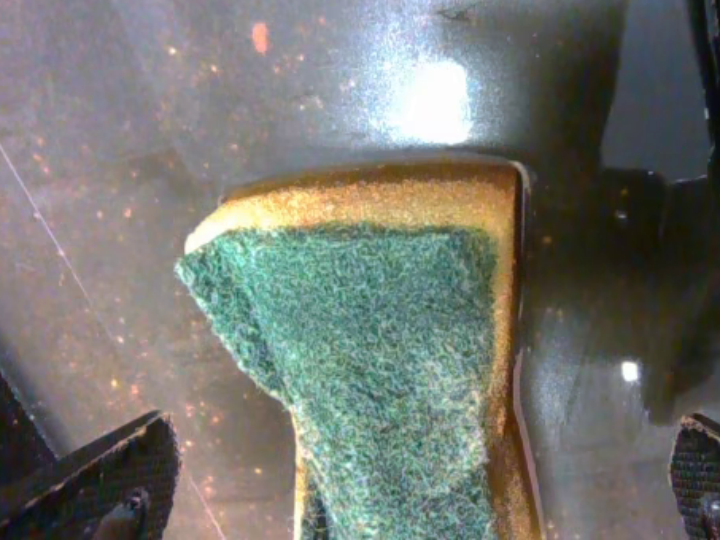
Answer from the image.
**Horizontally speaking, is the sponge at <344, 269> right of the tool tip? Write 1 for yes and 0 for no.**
0

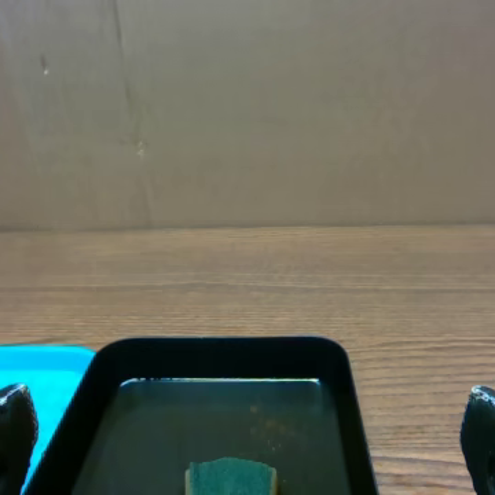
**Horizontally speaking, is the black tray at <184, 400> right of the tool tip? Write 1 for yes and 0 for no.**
0

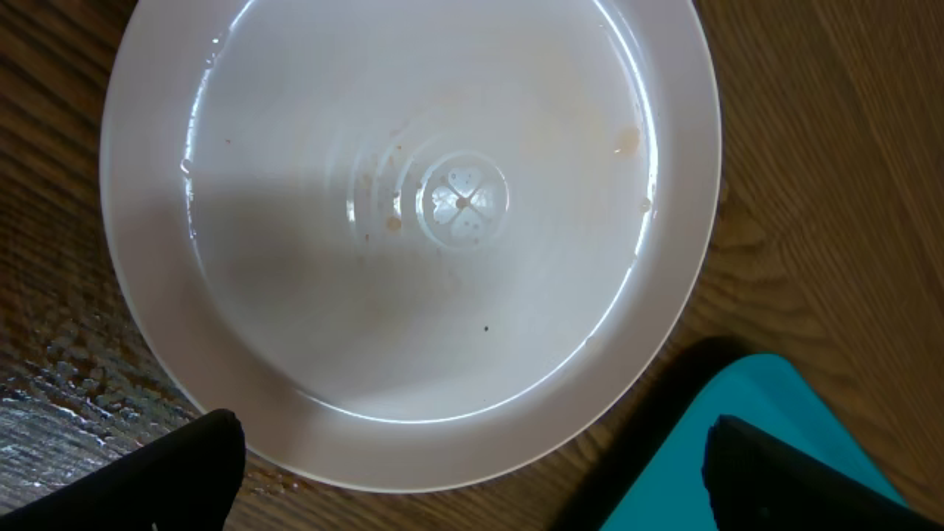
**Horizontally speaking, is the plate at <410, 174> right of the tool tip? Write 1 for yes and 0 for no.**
0

